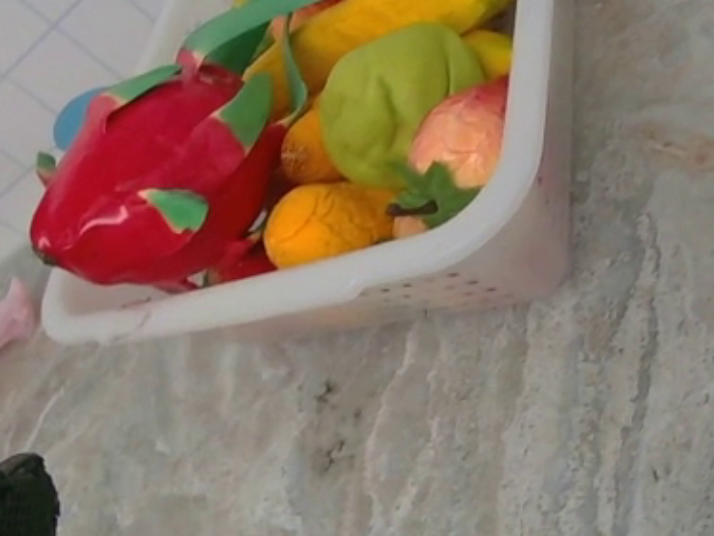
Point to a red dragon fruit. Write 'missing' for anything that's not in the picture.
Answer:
(148, 190)
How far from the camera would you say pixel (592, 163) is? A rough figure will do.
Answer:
I'd estimate 0.33 m.
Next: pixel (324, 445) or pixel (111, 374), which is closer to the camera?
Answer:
Pixel (324, 445).
